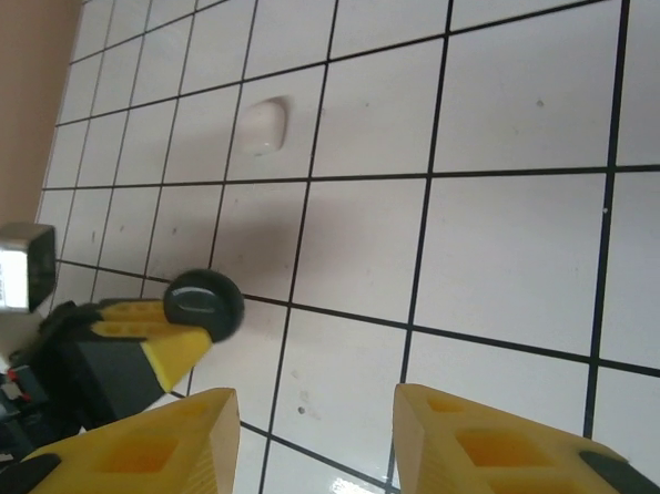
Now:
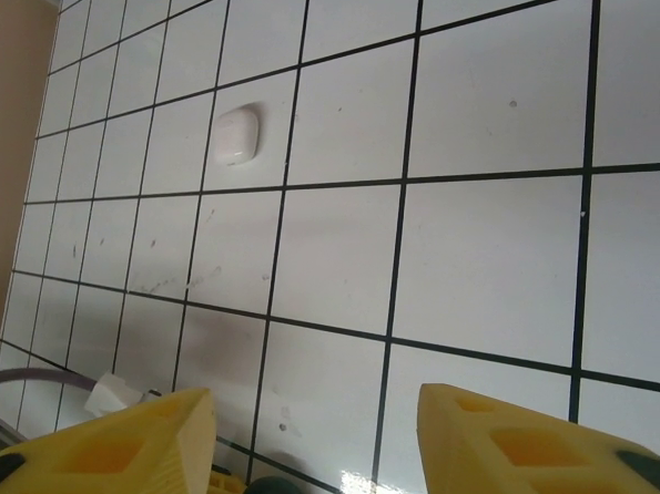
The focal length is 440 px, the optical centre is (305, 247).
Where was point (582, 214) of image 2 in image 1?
[605, 211]
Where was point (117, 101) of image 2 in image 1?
[140, 91]
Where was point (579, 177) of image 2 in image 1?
[603, 176]
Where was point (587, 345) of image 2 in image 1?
[606, 335]
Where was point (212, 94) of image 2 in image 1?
[238, 87]
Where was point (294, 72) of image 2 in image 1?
[322, 68]
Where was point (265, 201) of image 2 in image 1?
[290, 191]
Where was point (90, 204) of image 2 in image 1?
[110, 191]
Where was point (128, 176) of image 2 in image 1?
[150, 165]
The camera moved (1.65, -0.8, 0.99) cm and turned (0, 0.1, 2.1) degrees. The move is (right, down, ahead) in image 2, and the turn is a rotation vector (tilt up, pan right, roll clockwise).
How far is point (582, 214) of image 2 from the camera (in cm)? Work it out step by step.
Match in image 1: (605, 211)
Lens distortion: small
Without the rotation = (605, 211) rotated by (0, -0.1, -2.1) degrees = (602, 200)
Disparity in x = 602 - 582 = 20 px
Pixels from centre = 602 - 305 = 297 px
Depth = (focal length * move right - pixels from centre * move ahead) / disparity = (440 * 1.65 - 297 * 0.99) / 20 = (726 - 294.03) / 20 = 431.97 / 20 = 21.6 cm
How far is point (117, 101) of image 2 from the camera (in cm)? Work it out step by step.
Match in image 1: (140, 91)
Lens distortion: small
Without the rotation = (140, 91) rotated by (0, -0.1, -2.1) degrees = (134, 97)
Disparity in x = 134 - 117 = 17 px
Pixels from centre = 134 - 305 = -171 px
Depth = (focal length * move right - pixels from centre * move ahead) / disparity = (440 * 1.65 - (-171) * 0.99) / 17 = (726 - (-169.29)) / 17 = 895.29 / 17 = 52.7 cm
